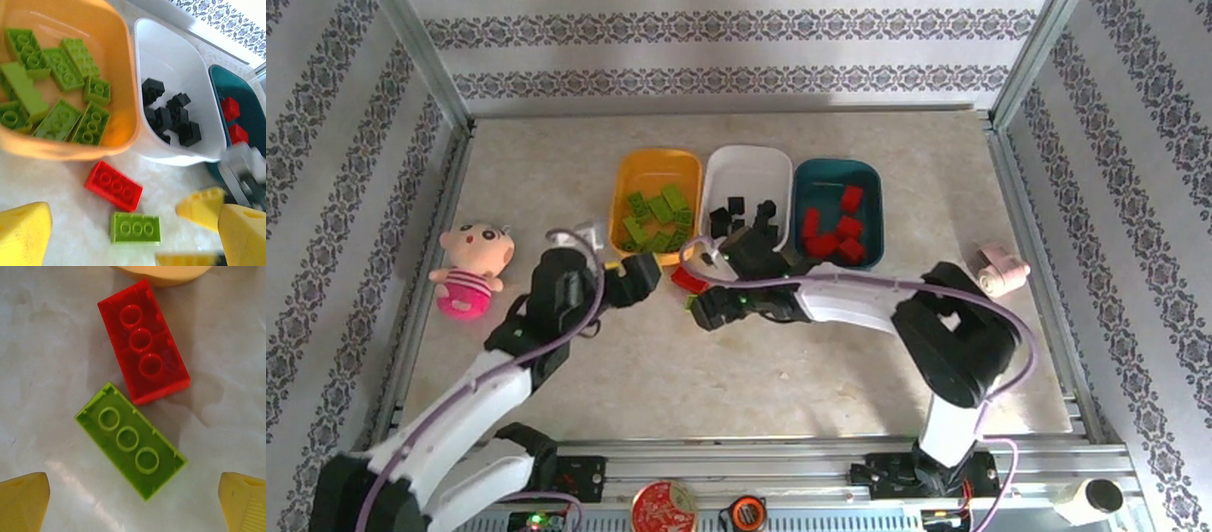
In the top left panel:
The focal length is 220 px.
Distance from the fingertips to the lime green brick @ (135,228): eighteen centimetres.
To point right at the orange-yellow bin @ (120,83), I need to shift two centimetres to the left and zero centimetres up.
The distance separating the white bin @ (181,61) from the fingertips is thirty-nine centimetres.
